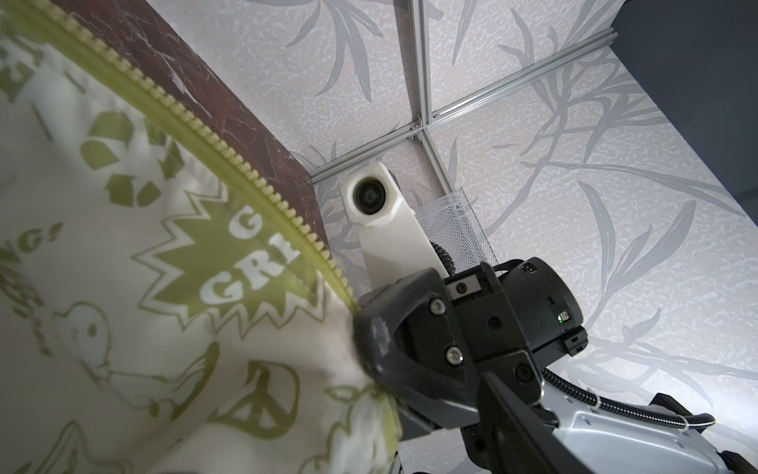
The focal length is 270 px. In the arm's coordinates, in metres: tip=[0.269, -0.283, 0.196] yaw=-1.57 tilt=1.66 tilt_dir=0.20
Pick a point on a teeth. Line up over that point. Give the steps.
Teeth: at (196, 123)
Going straight down, the gripper lands at: (375, 389)
Offset right in the picture ≈ -0.095 m
Offset up in the picture ≈ -0.002 m
Picture right, in the arm's axes = (cos(yaw), sin(yaw)) = (cos(-1.57), sin(-1.57)) = (0.001, -1.000)
Picture up, in the arm's axes = (-sin(yaw), cos(yaw)) = (1.000, 0.001)
Move = offset right × picture right + offset up × picture up = -0.095 × (0.001, -1.000) + (-0.002) × (1.000, 0.001) = (-0.002, 0.095) m
Goal = tip + move = (0.269, -0.283) + (-0.002, 0.095) = (0.267, -0.188) m
Distance to move = √((-0.002)² + 0.095²) = 0.095 m
Already lined up (within 0.02 m)? 0.095 ≥ 0.02, so no
